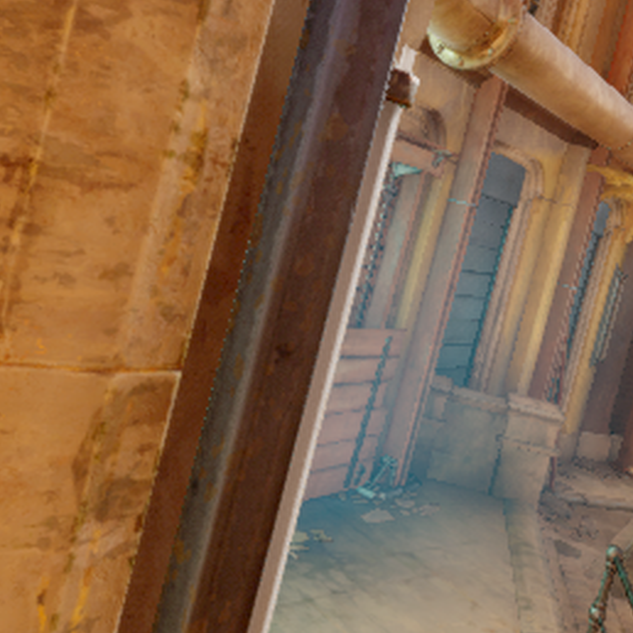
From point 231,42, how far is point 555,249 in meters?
8.41

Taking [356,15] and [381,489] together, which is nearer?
[356,15]

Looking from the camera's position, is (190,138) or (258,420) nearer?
(190,138)

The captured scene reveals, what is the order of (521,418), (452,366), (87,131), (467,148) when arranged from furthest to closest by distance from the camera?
(452,366) > (521,418) > (467,148) > (87,131)

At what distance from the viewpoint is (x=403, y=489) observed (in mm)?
7586

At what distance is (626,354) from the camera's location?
11845 mm

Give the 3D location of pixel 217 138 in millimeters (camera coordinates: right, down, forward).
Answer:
(-128, -251, 1128)

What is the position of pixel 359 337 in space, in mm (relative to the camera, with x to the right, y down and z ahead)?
(411, 158, 6740)

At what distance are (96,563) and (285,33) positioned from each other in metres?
0.95

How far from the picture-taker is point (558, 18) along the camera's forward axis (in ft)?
27.8

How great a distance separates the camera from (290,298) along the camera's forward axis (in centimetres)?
131

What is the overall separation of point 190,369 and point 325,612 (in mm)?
4084

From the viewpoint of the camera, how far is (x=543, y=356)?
9.25m

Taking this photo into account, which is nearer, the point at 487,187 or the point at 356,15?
the point at 356,15

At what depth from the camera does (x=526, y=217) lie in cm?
878

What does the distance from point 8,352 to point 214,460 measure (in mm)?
417

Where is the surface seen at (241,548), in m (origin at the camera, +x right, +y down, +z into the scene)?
(-0.11, 0.38, 1.39)

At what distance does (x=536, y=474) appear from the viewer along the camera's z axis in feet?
25.8

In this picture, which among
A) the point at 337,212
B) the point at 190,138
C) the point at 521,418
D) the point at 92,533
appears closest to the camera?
the point at 190,138

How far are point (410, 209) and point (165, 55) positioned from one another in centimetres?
590

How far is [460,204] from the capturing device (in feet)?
23.4

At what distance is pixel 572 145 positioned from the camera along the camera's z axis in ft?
28.9

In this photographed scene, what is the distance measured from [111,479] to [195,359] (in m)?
0.44
